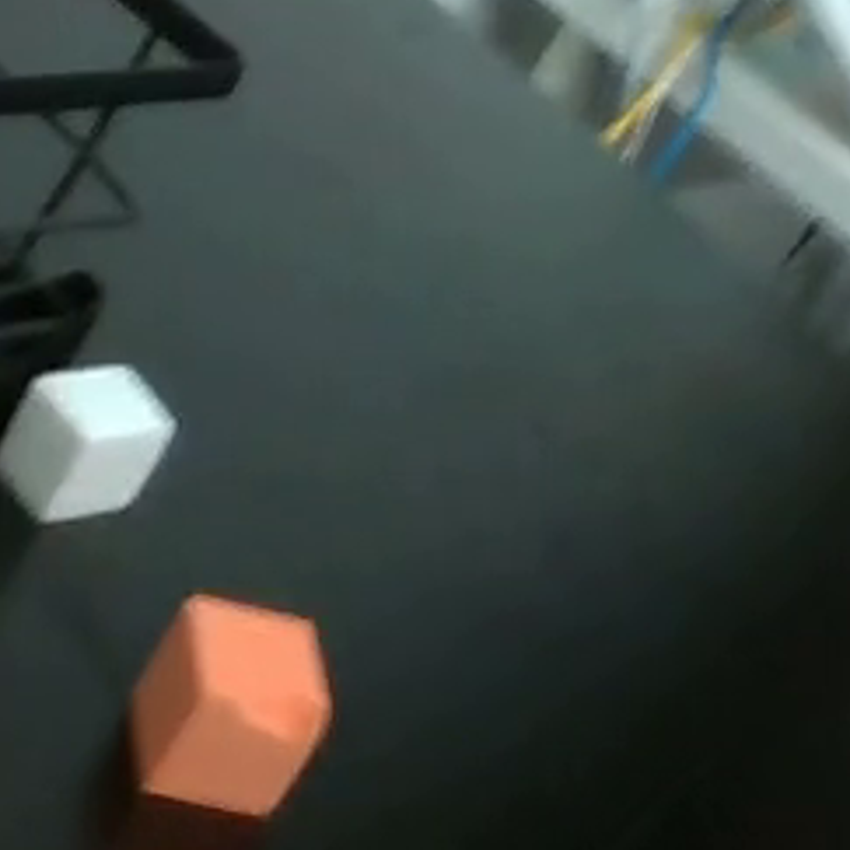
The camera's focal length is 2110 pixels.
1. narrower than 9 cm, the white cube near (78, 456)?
Yep.
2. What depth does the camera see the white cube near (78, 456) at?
Approximately 60.2 cm.
